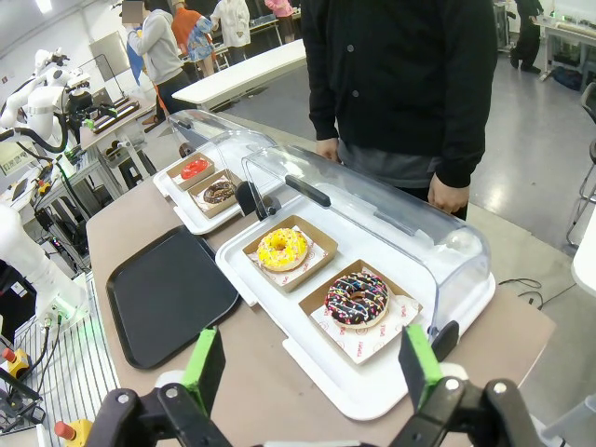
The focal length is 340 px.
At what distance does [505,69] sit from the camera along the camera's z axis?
3.116 meters

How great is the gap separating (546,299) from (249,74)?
1904 millimetres

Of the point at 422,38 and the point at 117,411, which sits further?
the point at 422,38

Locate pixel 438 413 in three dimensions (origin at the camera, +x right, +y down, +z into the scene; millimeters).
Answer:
(41, 53, 82)

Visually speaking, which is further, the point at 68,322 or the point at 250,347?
the point at 68,322

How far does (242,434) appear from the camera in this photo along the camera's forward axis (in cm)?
40.4

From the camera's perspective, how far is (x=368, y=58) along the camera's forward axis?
1.904 ft

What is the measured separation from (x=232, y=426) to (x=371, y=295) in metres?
0.278

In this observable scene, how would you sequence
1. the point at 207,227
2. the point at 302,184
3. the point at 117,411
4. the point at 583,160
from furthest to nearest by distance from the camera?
the point at 583,160 > the point at 207,227 > the point at 302,184 > the point at 117,411

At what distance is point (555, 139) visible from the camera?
1.961 metres

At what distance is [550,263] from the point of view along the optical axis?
4.242ft

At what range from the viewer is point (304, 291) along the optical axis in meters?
0.559

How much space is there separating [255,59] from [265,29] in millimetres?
3203

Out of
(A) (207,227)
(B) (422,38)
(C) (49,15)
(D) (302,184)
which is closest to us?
(D) (302,184)

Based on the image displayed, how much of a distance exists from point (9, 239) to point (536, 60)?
16.128ft

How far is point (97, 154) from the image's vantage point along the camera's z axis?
202.9cm

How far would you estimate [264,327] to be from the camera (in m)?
0.533

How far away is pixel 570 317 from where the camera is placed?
42.17 inches

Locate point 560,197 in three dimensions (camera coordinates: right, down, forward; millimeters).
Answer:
(1570, -197, 1570)

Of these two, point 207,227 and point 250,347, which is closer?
point 250,347

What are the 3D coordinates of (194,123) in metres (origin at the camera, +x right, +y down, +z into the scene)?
(-0.262, -0.269, 0.785)

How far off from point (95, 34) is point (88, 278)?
5092mm

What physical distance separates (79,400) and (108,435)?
86.1 cm
